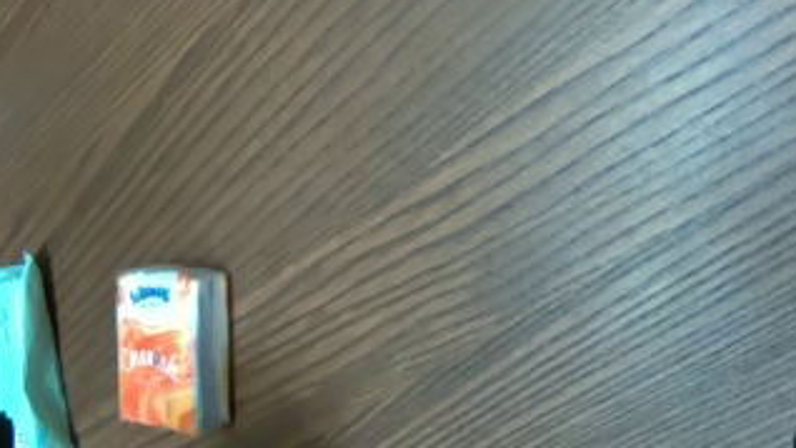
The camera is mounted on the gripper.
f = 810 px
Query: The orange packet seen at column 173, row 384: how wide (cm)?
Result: 5.5 centimeters
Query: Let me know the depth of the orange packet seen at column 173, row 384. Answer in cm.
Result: 38.2 centimeters
